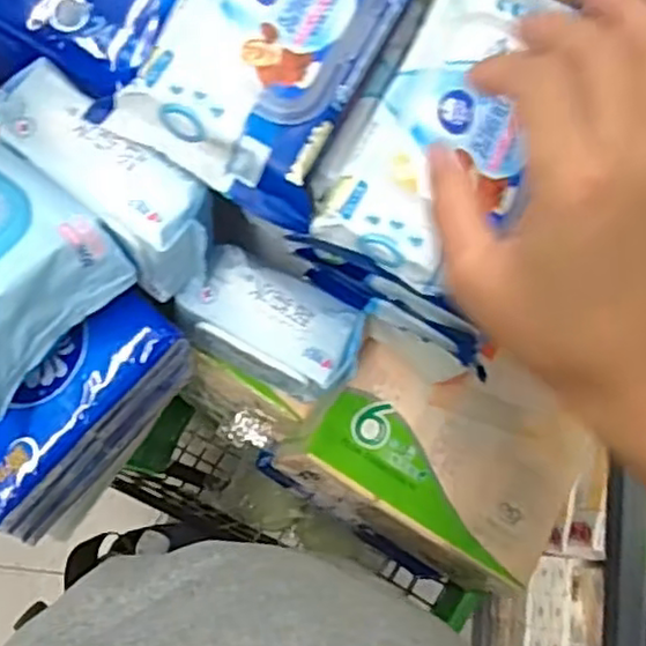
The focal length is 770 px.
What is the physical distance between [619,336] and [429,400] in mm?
321

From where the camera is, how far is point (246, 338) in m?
0.460

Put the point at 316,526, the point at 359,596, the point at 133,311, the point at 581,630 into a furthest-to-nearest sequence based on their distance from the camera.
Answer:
the point at 581,630
the point at 316,526
the point at 133,311
the point at 359,596

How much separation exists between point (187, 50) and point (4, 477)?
9.31 inches

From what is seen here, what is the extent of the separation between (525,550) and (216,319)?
0.306 metres

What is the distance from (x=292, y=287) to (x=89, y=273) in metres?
0.129

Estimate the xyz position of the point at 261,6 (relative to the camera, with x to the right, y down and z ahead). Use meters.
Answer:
(-0.031, -0.150, 0.386)

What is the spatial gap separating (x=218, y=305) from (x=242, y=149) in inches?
4.37

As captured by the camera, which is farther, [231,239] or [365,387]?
[365,387]

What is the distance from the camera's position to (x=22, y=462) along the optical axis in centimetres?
39.3

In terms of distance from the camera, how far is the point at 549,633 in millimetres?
1103

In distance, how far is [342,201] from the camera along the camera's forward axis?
383 mm

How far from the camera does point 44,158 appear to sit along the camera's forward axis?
1.258 ft

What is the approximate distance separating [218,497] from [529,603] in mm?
520

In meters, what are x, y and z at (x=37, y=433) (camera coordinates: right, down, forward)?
(-0.155, 0.060, 0.398)

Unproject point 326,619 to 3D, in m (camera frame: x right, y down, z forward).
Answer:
(0.002, 0.134, 0.336)

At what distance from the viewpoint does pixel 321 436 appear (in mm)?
562

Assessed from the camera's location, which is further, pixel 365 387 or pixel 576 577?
pixel 576 577

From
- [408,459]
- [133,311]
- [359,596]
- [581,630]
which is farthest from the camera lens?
[581,630]

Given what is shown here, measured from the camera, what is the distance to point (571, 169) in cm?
26.6

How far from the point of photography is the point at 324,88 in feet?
1.261

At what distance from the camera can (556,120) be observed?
0.275m

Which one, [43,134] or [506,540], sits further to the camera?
[506,540]
